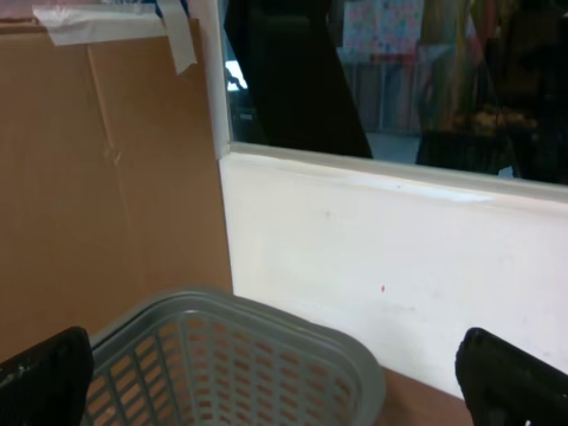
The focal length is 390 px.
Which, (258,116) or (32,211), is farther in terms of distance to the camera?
(258,116)

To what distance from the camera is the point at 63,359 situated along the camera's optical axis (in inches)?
3.43

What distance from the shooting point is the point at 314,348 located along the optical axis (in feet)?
1.356

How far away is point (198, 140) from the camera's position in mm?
708

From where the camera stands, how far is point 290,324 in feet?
1.400

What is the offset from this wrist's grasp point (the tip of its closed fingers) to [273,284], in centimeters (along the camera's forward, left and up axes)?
(71.5, 1.8, -11.7)

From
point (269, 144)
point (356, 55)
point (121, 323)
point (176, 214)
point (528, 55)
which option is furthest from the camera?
point (269, 144)

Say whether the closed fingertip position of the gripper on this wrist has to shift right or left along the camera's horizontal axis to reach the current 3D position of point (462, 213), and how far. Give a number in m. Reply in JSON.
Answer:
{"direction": "right", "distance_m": 0.255}

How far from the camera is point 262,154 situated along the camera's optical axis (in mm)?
746

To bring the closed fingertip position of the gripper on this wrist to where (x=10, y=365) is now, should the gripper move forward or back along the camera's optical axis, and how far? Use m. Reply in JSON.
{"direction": "back", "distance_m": 0.022}

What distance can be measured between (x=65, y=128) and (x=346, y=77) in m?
0.422

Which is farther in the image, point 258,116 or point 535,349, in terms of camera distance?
point 258,116

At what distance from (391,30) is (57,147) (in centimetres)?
49.2

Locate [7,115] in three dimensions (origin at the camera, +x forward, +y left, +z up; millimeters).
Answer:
(439, 327, 115)

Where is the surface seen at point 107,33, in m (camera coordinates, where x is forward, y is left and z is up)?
(0.523, 0.246, 0.249)

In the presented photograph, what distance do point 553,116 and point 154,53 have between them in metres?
0.566

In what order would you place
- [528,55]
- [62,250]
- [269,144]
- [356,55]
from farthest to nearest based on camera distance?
[269,144]
[356,55]
[62,250]
[528,55]

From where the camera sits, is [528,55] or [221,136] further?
[221,136]

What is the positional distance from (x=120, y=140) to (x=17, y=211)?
173mm

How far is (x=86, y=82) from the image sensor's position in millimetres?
512

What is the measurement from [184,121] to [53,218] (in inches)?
10.66

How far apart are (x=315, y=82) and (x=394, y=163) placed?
7.57 inches

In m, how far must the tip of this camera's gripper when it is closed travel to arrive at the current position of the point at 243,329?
0.379

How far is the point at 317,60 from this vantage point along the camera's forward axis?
2.094ft

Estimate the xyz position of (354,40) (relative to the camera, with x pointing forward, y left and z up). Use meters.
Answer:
(0.594, -0.108, 0.265)

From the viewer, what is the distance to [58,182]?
0.505m

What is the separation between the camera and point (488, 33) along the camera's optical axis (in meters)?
0.498
